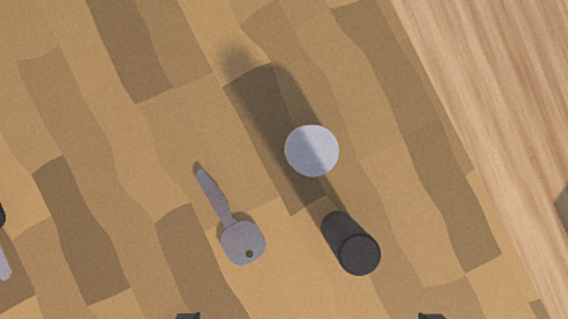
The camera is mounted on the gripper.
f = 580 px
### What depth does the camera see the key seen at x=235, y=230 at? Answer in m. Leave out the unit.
0.291

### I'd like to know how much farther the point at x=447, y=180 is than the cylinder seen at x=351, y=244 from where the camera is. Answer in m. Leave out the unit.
0.065

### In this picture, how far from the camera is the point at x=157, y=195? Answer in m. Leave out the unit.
0.291

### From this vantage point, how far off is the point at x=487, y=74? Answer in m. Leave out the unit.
0.297

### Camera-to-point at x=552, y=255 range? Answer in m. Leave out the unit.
0.304

